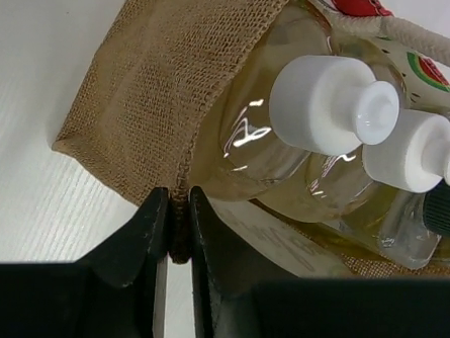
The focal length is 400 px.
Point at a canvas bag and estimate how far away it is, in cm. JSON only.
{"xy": [201, 4], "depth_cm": 16.6}
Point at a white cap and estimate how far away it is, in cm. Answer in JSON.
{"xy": [332, 107], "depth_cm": 11.9}
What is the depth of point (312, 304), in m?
0.03
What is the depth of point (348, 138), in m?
0.12
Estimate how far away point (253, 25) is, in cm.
12.9
